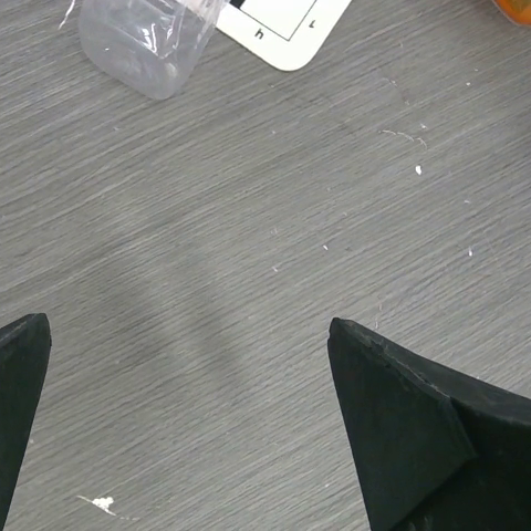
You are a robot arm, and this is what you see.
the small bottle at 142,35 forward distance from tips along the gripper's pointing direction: 15.7 centimetres
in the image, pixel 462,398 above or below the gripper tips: below
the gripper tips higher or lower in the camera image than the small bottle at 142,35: lower
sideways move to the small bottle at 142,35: 2.3 centimetres left
